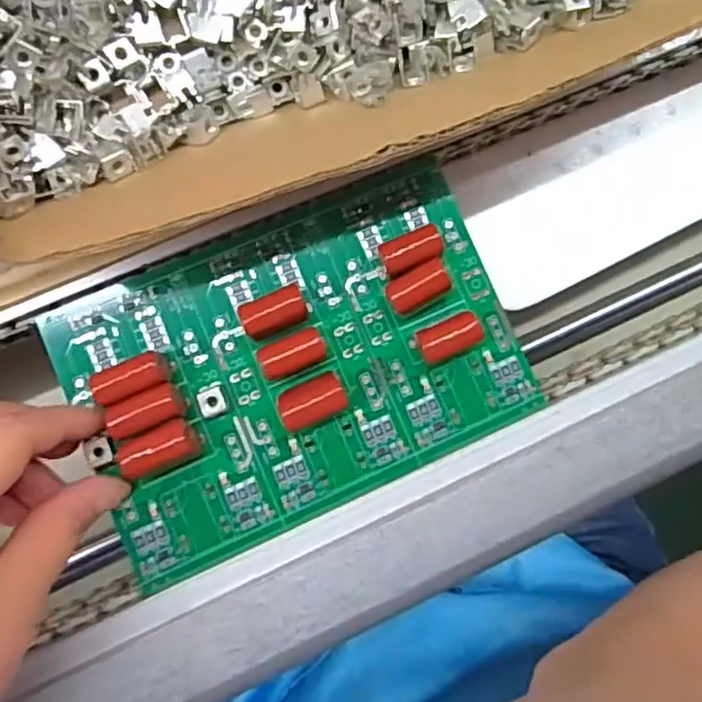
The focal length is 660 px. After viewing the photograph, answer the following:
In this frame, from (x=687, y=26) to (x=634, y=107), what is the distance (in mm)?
119

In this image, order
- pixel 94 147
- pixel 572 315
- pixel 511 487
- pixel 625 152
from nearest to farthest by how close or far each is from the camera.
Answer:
pixel 94 147
pixel 511 487
pixel 625 152
pixel 572 315

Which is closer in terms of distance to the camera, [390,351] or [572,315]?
[390,351]

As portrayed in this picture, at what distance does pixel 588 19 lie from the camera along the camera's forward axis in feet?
0.80

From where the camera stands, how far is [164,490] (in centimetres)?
29.0

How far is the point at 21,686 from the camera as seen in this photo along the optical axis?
0.28 metres

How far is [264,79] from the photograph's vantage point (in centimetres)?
25.8

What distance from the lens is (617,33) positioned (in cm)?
23.4

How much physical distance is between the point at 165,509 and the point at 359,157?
166 mm

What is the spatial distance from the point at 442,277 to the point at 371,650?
24.1 cm

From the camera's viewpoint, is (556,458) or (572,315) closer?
(556,458)

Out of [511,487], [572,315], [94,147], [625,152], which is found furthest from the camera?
[572,315]

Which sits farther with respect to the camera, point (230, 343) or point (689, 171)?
point (689, 171)

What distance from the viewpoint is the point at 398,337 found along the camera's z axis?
29.0 cm

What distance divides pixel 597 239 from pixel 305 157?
0.19m

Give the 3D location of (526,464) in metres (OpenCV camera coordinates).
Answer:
(0.074, 0.045, 0.281)

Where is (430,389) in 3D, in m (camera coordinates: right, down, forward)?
(0.036, 0.014, 0.291)

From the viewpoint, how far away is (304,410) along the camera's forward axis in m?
0.27

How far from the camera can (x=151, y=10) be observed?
0.801 feet

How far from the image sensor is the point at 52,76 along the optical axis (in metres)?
0.24

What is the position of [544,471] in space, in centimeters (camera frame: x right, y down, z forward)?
(8.2, 4.8, 28.1)

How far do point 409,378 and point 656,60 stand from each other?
19.5 centimetres

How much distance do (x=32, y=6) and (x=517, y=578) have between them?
0.40m
